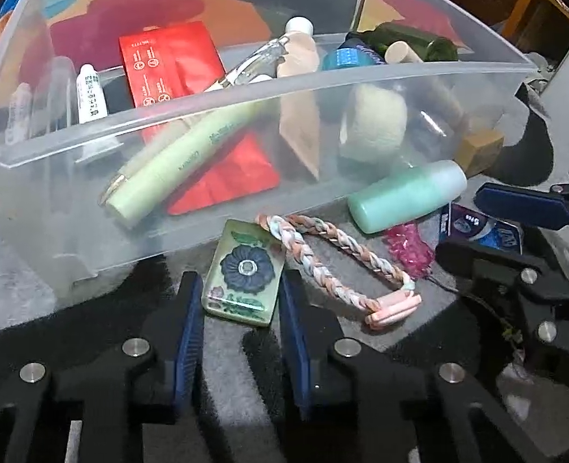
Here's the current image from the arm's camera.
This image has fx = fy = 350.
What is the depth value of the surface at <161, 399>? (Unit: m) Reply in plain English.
0.064 m, roughly.
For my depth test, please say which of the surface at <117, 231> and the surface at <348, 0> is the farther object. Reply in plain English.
That's the surface at <348, 0>.
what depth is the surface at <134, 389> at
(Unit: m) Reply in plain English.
Depth: 0.064 m.
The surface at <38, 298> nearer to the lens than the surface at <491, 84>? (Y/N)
Y
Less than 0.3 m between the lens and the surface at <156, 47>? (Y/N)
Y
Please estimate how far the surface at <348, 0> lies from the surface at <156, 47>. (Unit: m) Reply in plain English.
0.165 m or so.
